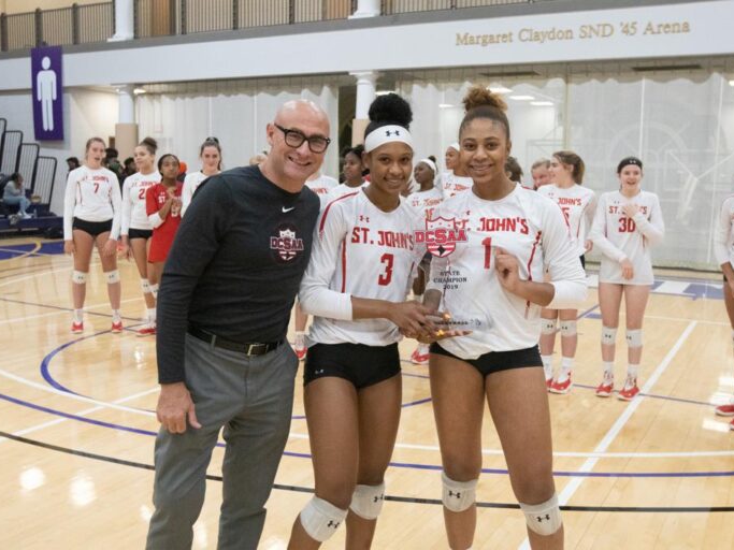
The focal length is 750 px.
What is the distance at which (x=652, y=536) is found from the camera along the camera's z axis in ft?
12.3

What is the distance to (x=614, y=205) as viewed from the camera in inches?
243

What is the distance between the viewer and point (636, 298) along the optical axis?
240 inches

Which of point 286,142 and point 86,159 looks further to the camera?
point 86,159

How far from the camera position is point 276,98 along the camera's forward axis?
1757cm

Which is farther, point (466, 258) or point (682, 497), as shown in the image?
point (682, 497)

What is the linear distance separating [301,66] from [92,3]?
8.31 metres

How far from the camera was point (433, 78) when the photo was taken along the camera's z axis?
1550 cm

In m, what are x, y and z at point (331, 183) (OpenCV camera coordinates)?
(-0.38, -0.98, 8.00)

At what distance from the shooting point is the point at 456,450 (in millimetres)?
2999

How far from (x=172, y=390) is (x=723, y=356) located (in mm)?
7010

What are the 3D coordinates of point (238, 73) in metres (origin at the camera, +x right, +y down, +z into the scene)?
(-2.94, -4.59, 17.15)

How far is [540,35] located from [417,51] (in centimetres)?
243

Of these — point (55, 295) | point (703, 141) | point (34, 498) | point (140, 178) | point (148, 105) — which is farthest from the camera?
point (148, 105)

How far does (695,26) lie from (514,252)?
11258 mm

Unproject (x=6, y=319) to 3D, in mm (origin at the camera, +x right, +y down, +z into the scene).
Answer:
(-4336, 537, 9078)

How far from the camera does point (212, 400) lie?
263 centimetres

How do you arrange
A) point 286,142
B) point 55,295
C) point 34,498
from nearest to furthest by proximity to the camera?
1. point 286,142
2. point 34,498
3. point 55,295

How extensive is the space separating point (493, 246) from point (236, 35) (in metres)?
15.4

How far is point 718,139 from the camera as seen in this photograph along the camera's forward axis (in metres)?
13.5

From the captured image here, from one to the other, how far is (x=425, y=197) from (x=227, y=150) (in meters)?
12.7

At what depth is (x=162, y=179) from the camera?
7914mm
